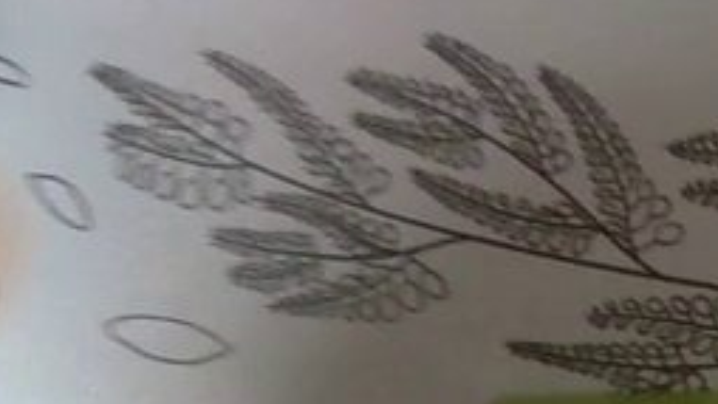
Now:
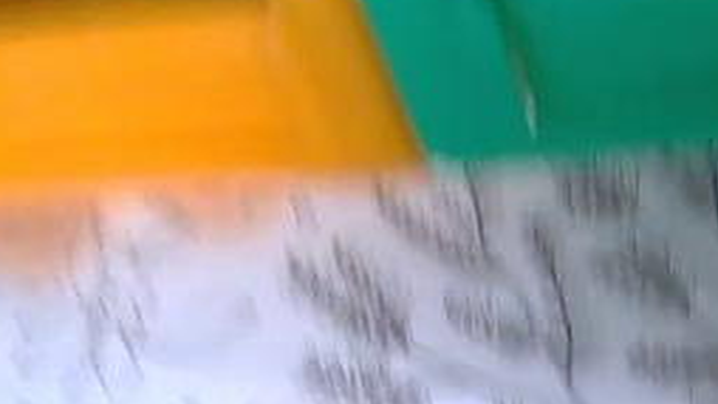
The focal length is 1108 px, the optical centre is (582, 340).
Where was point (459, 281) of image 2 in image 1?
out of view
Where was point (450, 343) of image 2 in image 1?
out of view
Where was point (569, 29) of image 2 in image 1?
out of view
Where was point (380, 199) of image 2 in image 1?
out of view
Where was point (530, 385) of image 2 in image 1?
out of view
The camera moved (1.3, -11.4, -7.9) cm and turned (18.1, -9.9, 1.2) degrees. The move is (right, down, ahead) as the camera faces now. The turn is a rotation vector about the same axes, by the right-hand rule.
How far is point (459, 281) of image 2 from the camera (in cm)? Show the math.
Match in image 1: out of view, so can't triangulate
Depth: about 17.7 cm
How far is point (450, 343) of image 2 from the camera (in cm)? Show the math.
Match in image 1: out of view, so can't triangulate
Depth: about 17.7 cm
